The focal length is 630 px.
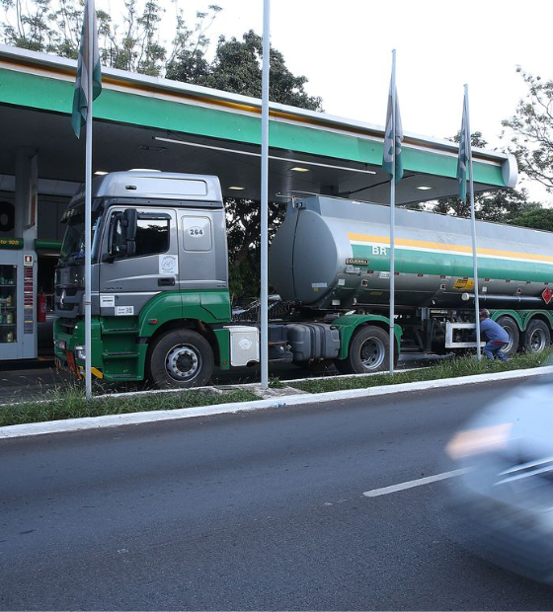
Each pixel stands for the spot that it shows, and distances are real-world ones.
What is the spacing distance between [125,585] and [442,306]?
12.4m

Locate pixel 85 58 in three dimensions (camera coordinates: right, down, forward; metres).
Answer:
(-2.76, -3.57, 9.10)

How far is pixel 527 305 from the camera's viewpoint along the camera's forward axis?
16500 mm

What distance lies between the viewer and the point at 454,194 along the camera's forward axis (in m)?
22.1

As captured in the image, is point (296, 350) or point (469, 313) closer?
point (296, 350)

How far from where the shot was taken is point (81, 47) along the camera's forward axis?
30.1 feet

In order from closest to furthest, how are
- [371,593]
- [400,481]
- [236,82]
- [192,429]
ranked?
1. [371,593]
2. [400,481]
3. [192,429]
4. [236,82]

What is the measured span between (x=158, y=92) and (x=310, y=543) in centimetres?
1096

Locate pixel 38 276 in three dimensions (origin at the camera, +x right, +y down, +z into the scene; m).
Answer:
(-6.08, -0.74, 16.08)

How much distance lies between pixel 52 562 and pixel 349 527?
204 centimetres

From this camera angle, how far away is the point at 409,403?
9.64 m

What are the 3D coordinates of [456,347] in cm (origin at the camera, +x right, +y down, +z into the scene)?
(427, 99, 1492)

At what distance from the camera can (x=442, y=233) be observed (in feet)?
48.2

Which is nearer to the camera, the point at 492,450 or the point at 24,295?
the point at 492,450

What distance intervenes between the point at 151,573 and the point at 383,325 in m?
9.86

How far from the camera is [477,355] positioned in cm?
1334

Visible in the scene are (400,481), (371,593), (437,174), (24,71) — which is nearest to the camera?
(371,593)

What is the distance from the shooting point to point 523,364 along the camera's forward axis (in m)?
13.3

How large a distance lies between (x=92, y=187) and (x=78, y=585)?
26.4 feet

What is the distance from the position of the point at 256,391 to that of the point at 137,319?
7.29 feet

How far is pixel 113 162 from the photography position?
17.5 meters

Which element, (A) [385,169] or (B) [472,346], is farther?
(B) [472,346]

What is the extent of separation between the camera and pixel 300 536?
4.43 meters
